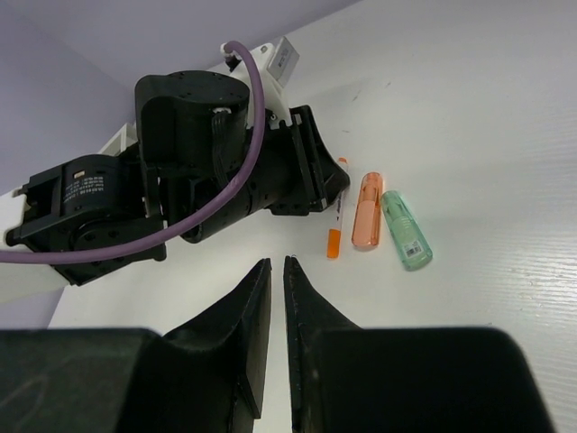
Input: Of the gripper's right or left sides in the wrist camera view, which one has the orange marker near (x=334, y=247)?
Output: Right
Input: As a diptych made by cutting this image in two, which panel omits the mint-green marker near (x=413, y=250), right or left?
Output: Left
